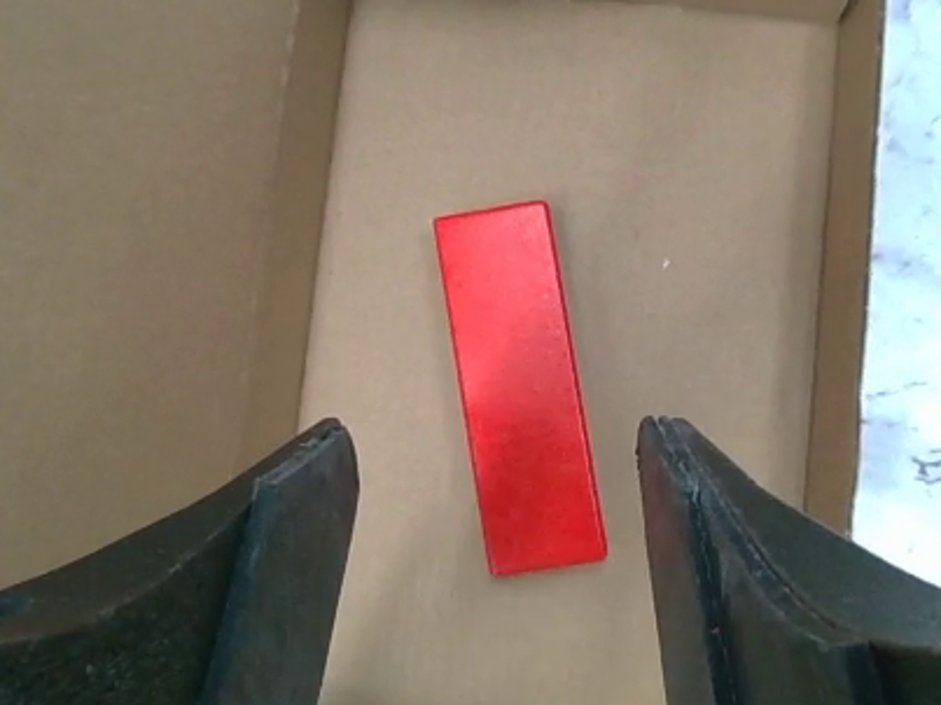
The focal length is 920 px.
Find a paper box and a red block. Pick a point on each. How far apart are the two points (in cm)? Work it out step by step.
Paper box: pixel (720, 173), depth ≈ 23.3 cm
Red block: pixel (519, 384), depth ≈ 21.5 cm
Difference across the image ≈ 7.3 cm
Depth difference = 23.3 - 21.5 = 1.8 cm
Total distance = √(difference across the image² + depth difference²) = √(7.3² + 1.8²) = 7.5 cm
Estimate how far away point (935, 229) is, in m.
0.231
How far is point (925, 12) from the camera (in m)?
0.236
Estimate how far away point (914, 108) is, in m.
0.234
